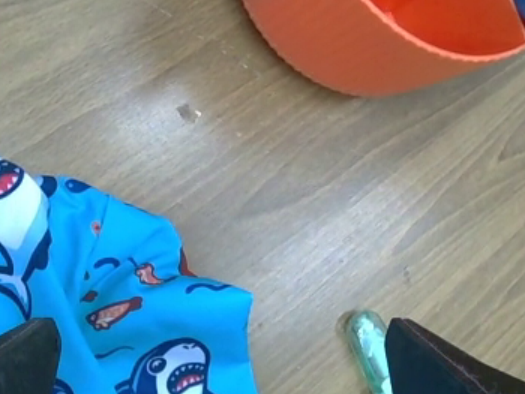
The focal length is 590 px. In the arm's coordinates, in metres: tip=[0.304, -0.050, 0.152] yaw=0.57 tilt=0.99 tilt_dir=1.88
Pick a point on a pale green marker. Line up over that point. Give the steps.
Pale green marker: pixel (366, 330)
Going straight down, the gripper lands at: (143, 319)
Gap right in the picture ~ 0.126 m
Gap up in the picture ~ -0.009 m
Picture right, in the arm's axes = (cos(yaw), sin(yaw)) = (cos(0.57), sin(0.57)) = (0.842, 0.540)
Picture up, in the arm's axes = (-sin(yaw), cos(yaw)) = (-0.540, 0.842)
Move = gap right * picture right + gap up * picture up = 0.126 * (0.842, 0.540) + (-0.009) * (-0.540, 0.842) = (0.111, 0.060) m
New position = tip + move = (0.304, -0.050) + (0.111, 0.060) = (0.415, 0.010) m
Distance to move = sqrt(0.111**2 + 0.060**2) = 0.126 m
Already lined up (within 0.02 m)? 0.126 >= 0.02, so no
